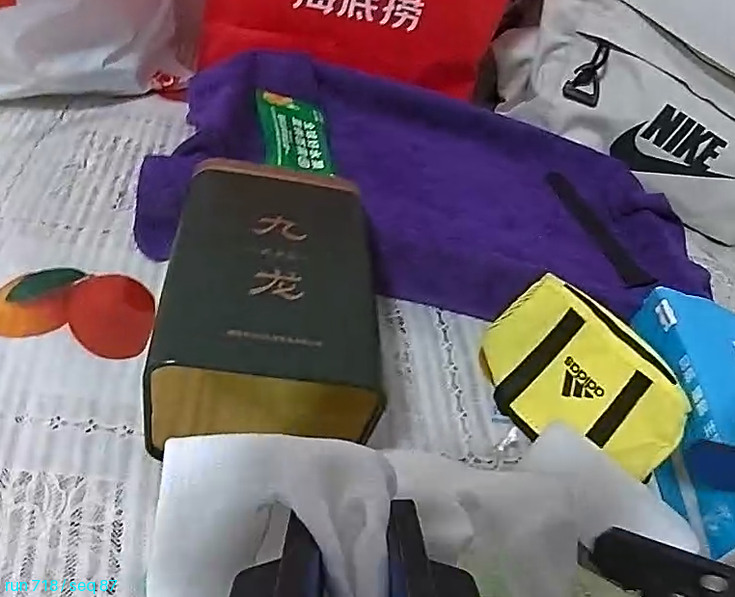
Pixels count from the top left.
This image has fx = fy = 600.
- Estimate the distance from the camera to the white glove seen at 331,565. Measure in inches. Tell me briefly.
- Somewhere near 4.1 inches.
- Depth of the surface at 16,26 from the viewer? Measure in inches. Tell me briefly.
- Somewhere near 11.6 inches.
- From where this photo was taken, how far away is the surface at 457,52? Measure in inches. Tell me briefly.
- Looks like 17.4 inches.
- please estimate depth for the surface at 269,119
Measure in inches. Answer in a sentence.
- The surface at 269,119 sits about 15.5 inches away.
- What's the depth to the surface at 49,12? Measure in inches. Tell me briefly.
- Estimated at 11.7 inches.
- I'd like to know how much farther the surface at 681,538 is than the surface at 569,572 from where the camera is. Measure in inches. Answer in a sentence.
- The surface at 681,538 sits 2.1 inches further back.
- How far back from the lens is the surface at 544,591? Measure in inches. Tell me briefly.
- Maybe 5.3 inches.
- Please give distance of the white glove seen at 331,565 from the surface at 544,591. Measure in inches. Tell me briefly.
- Looks like 2.6 inches.
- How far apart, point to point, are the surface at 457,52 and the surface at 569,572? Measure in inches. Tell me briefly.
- About 15.9 inches apart.
